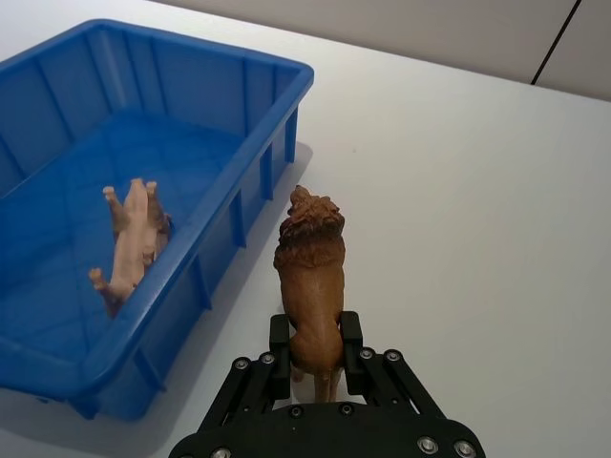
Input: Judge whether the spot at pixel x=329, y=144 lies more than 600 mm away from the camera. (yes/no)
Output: No
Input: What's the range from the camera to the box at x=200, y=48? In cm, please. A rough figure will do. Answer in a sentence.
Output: Seen from the camera, the box at x=200, y=48 lies at a depth of 27 cm.
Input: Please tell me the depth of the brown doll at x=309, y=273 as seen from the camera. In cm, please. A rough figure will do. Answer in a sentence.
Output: The brown doll at x=309, y=273 has a depth from the camera of 17 cm.
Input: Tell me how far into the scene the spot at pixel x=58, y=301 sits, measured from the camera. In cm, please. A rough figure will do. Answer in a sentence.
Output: The z-distance from the camera to the spot at pixel x=58, y=301 is 20 cm.
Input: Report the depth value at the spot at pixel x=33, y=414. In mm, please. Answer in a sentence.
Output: From the lens, the spot at pixel x=33, y=414 is about 168 mm away.
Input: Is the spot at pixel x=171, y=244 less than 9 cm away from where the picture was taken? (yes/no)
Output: No
